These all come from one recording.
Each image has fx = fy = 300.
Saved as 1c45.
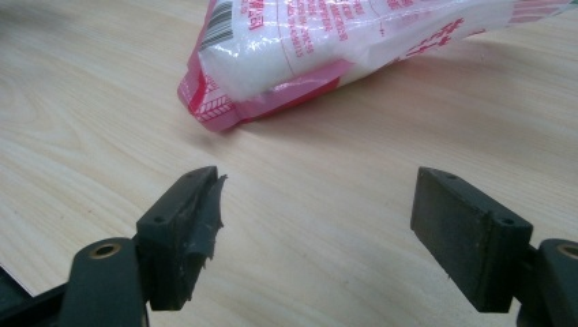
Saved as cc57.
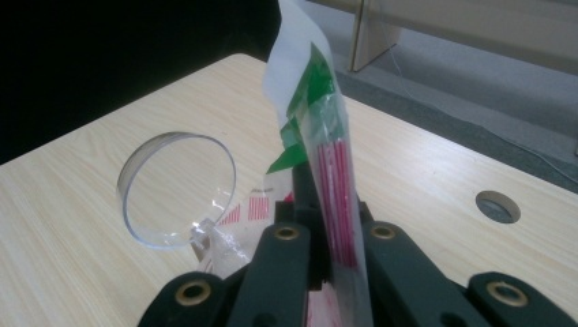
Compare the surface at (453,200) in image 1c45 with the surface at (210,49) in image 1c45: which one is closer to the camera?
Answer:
surface at (453,200) in image 1c45
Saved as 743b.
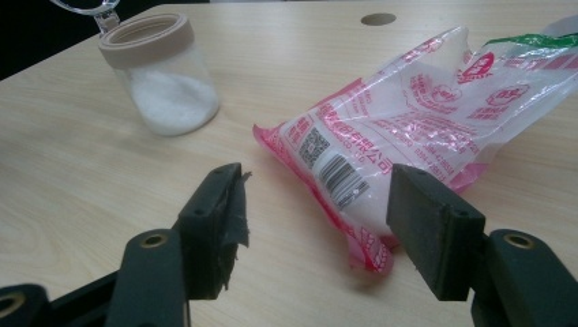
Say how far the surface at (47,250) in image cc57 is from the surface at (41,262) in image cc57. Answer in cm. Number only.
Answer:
1.4
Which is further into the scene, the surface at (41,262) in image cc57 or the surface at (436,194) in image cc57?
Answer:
surface at (436,194) in image cc57
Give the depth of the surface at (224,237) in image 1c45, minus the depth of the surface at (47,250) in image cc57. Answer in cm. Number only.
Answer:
-18.5
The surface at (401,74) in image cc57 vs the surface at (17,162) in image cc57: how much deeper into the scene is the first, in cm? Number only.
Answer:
138.5
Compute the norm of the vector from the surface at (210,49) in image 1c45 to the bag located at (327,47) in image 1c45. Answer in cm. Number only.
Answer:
6.0
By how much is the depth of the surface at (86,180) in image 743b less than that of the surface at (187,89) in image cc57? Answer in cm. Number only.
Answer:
26.2
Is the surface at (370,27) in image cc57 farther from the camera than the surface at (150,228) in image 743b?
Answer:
Yes
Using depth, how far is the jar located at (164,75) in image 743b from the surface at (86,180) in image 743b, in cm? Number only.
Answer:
12.4
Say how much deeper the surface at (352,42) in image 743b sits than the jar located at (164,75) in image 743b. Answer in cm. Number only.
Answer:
12.6
